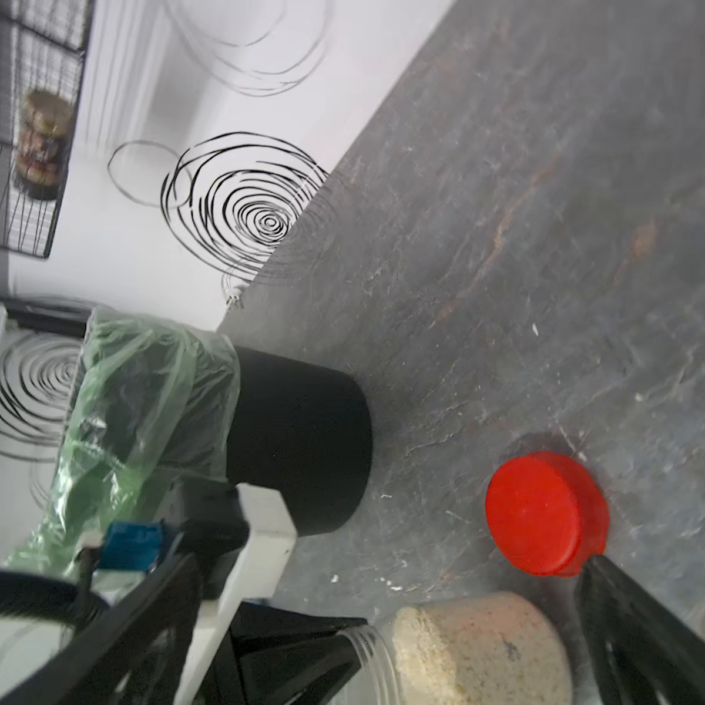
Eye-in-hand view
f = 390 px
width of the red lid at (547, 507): 72 mm
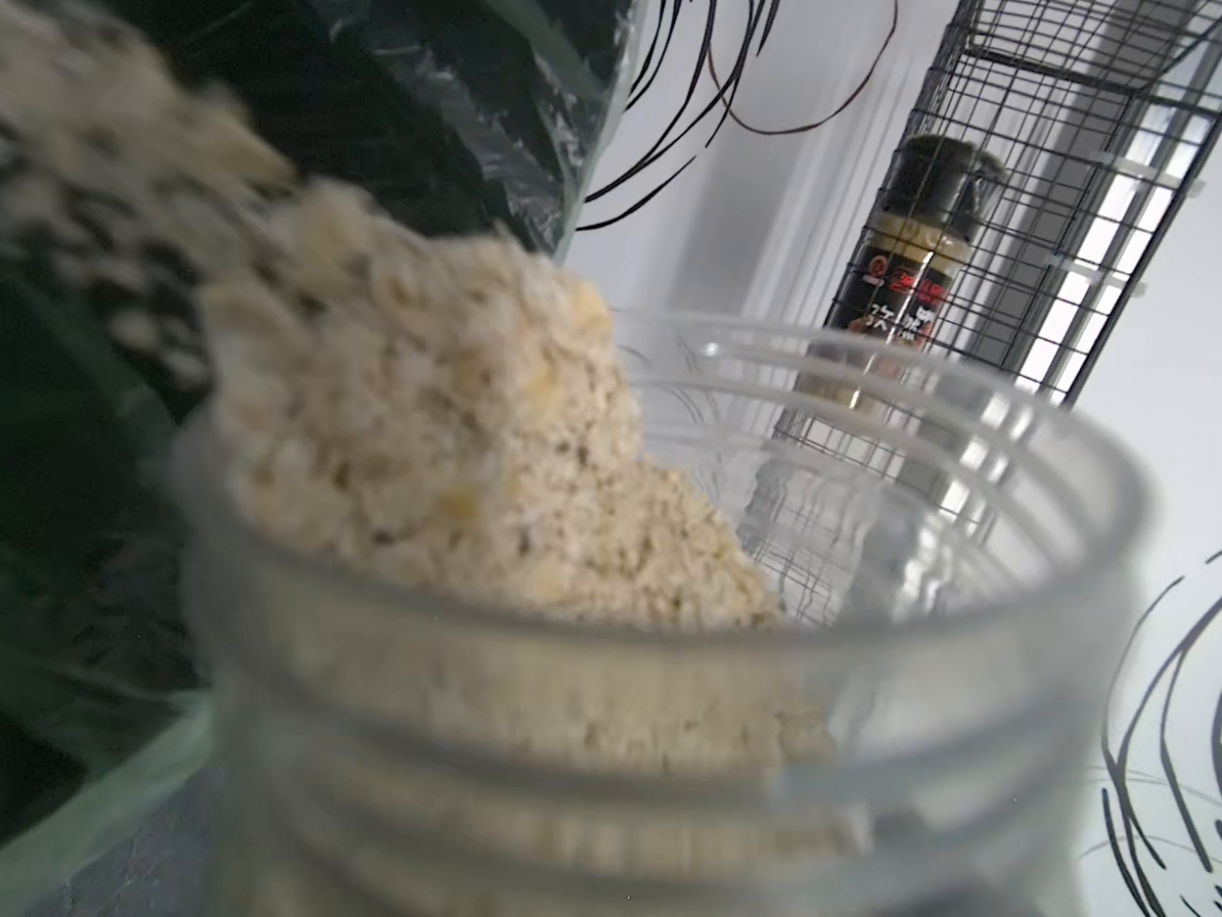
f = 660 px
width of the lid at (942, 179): 37 mm
